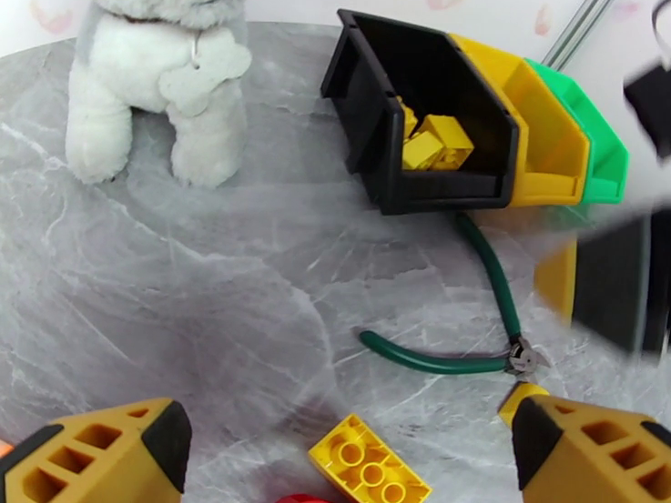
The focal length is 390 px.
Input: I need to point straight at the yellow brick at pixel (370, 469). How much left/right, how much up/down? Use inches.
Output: right: 0.2 inches, down: 3.9 inches
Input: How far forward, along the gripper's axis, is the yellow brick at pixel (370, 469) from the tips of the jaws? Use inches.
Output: 1.4 inches
